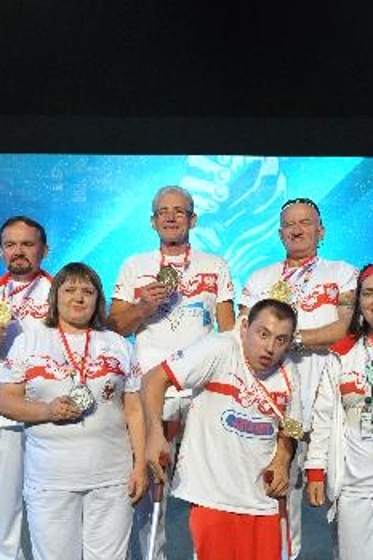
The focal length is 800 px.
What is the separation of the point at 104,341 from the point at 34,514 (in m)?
0.67

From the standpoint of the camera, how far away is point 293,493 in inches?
128

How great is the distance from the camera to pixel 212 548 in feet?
9.56

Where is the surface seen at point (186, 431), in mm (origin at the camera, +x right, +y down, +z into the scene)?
(-1, 579, 3049)

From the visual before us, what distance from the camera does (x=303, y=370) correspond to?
3308 millimetres

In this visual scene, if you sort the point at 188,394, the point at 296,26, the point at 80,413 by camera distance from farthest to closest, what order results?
1. the point at 296,26
2. the point at 188,394
3. the point at 80,413

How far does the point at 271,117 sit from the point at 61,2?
198 centimetres

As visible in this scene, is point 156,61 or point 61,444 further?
point 156,61

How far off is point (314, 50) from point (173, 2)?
1232mm

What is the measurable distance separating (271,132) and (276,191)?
0.50m

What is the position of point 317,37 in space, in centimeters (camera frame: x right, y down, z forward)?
(109, -200, 682)

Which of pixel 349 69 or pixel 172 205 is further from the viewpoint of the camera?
pixel 349 69

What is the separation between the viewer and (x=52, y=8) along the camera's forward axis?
7.01 meters

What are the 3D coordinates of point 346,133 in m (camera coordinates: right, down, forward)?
(1.38, -1.25, 6.97)

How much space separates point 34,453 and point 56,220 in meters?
4.30

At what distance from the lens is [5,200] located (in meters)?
7.10

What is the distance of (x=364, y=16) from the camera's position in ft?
22.4

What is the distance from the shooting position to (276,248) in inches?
271

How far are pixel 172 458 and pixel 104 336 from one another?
77 centimetres

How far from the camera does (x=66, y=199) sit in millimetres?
7034

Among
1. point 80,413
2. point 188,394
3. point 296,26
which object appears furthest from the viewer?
point 296,26

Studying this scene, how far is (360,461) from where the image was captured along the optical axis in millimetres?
2921

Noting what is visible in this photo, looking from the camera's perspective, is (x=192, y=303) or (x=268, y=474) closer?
(x=268, y=474)
